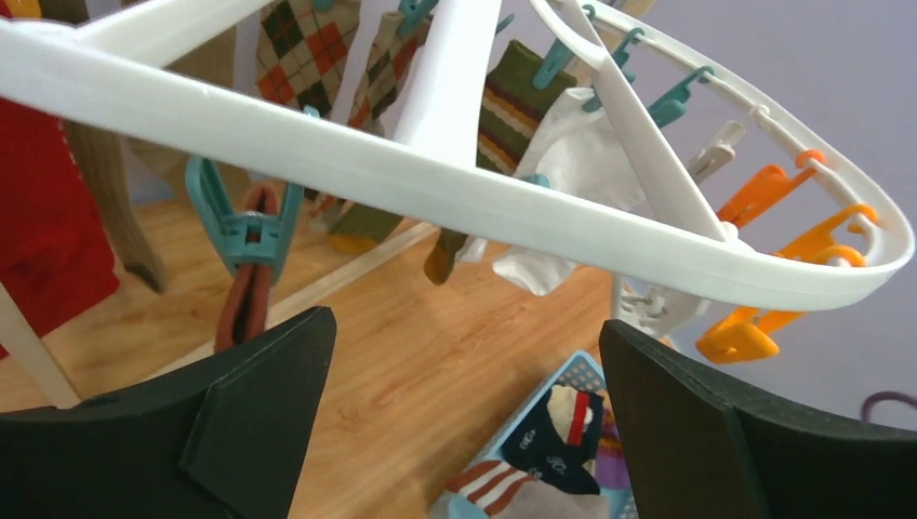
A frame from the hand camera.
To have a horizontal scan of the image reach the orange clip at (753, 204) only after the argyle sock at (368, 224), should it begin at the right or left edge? left
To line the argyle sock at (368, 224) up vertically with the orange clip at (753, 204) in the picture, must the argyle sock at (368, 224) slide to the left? no
